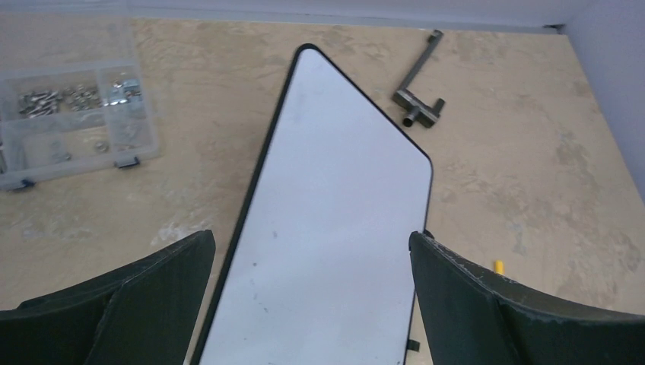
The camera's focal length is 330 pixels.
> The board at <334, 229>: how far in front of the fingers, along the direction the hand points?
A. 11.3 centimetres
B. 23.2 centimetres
A
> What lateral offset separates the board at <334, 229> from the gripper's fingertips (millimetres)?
Right 15 millimetres
